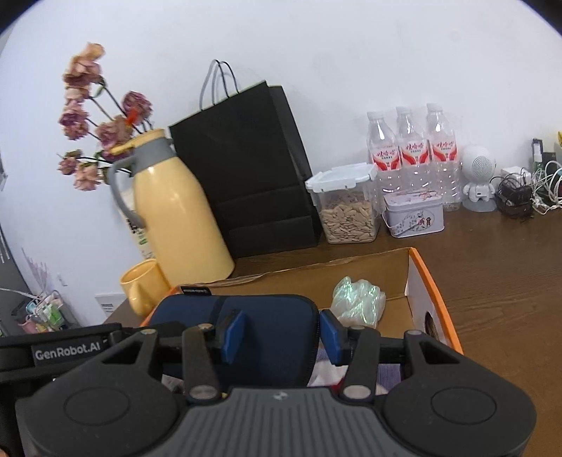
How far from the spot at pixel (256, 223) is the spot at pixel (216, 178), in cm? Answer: 12.6 cm
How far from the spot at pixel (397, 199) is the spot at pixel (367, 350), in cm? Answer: 42.1 cm
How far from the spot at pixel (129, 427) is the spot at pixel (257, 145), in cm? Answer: 47.2 cm
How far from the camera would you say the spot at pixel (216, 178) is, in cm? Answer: 51.3 cm
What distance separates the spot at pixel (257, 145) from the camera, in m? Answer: 0.449 m
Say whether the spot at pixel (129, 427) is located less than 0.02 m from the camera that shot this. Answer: No
